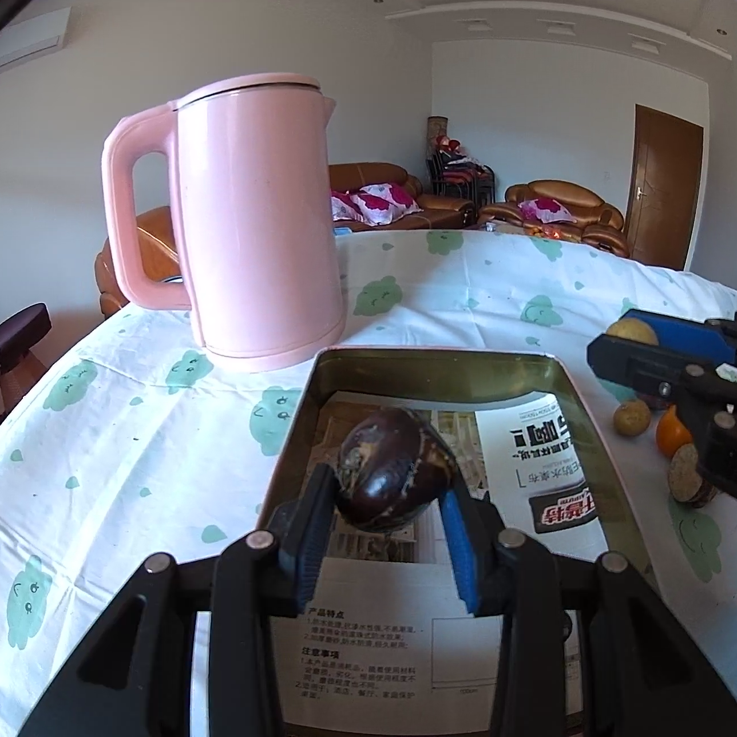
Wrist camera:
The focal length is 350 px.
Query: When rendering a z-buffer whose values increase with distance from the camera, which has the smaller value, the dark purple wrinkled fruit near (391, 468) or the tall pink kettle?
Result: The dark purple wrinkled fruit
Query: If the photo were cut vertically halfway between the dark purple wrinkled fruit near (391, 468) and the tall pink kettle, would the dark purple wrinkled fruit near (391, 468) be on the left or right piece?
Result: Right
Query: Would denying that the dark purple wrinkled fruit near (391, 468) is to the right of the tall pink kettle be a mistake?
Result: Yes
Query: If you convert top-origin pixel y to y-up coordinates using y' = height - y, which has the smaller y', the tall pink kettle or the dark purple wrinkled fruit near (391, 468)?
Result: The dark purple wrinkled fruit
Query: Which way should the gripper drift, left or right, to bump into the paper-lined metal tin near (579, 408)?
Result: Right
